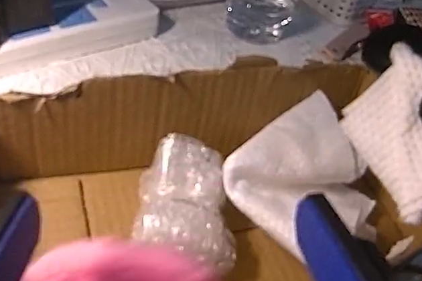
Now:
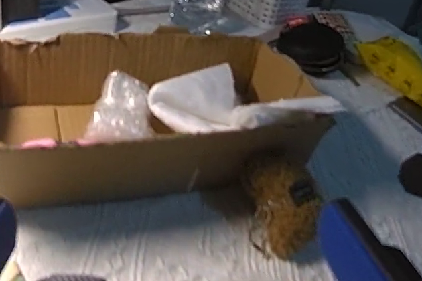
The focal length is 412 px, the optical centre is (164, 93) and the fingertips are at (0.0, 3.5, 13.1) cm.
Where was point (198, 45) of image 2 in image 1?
[289, 79]
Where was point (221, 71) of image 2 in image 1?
[321, 114]
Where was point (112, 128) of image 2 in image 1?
[172, 241]
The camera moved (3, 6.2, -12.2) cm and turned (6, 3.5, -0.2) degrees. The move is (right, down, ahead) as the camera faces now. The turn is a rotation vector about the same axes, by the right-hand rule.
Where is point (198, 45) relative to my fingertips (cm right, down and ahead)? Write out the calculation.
In image 1: (289, 79)
Lens distortion: small
Without the rotation = (289, 79) rotated by (-6, -3.5, 0.2) degrees = (262, 122)
Shift in y = 122 - 45 = 77 px
Pixels from centre = 122 - 93 = 29 px
Depth = (focal length × move down - pixels from centre × move ahead) / shift = (412 × 6.2 - 29 × (-12.2)) / 77 = (2554.4 - (-353.8)) / 77 = 2908.2 / 77 = 37.8 cm
Right of the camera = (x - centre x) × depth / focal length = (198 - 164) × 37.8 / 412 = 3.1 cm
Down from the camera = (y - centre y) × depth / focal length = (45 - 93) × 37.8 / 412 = -4.4 cm
Offset = (right, down, depth) - fingertips = (3.1, -4.4, 37.8) - (0.0, 3.5, 13.1) = (3.1, -7.9, 24.7) cm
Is that point where the fingertips would close? no
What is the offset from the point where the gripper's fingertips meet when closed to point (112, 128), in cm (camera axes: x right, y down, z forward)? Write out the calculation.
In image 1: (172, 241)
Lens distortion: small
Without the rotation = (172, 241) rotated by (-6, -3.5, 0.2) degrees = (146, 292)
Shift in y = 292 - 128 = 164 px
Pixels from centre = 292 - 93 = 199 px
Depth = (focal length × move down - pixels from centre × move ahead) / shift = (412 × 6.2 - 199 × (-12.2)) / 164 = (2554.4 - (-2427.8)) / 164 = 4982.2 / 164 = 30.4 cm
Right of the camera = (x - centre x) × depth / focal length = (112 - 164) × 30.4 / 412 = -3.8 cm
Down from the camera = (y - centre y) × depth / focal length = (128 - 93) × 30.4 / 412 = 2.6 cm
Offset = (right, down, depth) - fingertips = (-3.8, 2.6, 30.4) - (0.0, 3.5, 13.1) = (-3.8, -0.9, 17.3) cm
Is that point where the fingertips would close? no
